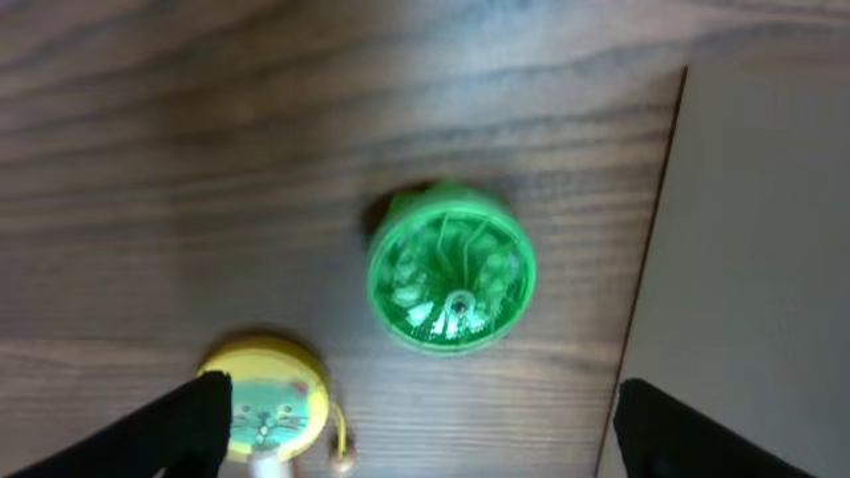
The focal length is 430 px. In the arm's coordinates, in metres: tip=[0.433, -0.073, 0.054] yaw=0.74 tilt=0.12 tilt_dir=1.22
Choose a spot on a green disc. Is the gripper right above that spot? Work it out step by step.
Green disc: at (453, 263)
Spot straight below the gripper: (411, 302)
Gap right in the picture ~ 0.012 m
Gap up in the picture ~ 0.012 m
Picture right, in the arm's axes = (cos(yaw), sin(yaw)) = (cos(0.74), sin(0.74)) = (0.738, 0.674)
Picture up, in the arm's axes = (-sin(yaw), cos(yaw)) = (-0.674, 0.738)
Move = gap right * picture right + gap up * picture up = 0.012 * (0.738, 0.674) + 0.012 * (-0.674, 0.738) = (0.001, 0.017) m
Target = tip + move = (0.433, -0.073) + (0.001, 0.017) = (0.434, -0.056) m
Length of the move = sqrt(0.001**2 + 0.017**2) = 0.017 m
Lined up (within 0.02 m)? 0.017 < 0.02, so yes
